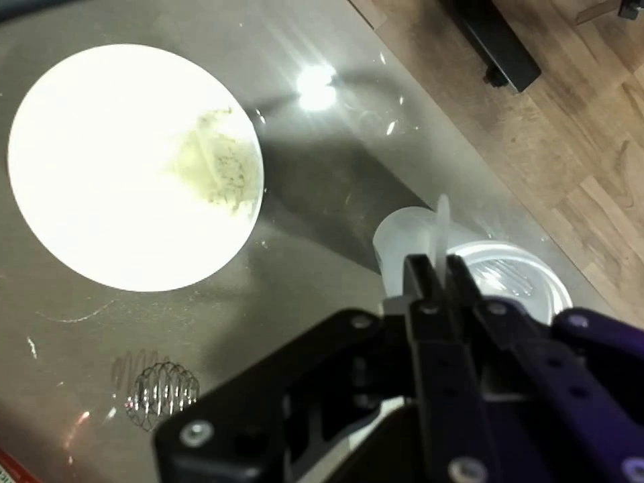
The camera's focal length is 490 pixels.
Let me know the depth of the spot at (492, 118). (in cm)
133.1 cm, roughly.

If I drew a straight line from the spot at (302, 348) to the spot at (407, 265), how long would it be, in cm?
Looks like 6.6 cm.

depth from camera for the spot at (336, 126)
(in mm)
It's about 403 mm away.

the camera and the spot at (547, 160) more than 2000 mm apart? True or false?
False.

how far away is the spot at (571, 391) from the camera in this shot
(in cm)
Roughly 8.7 cm.

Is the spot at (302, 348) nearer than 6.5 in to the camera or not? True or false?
True.

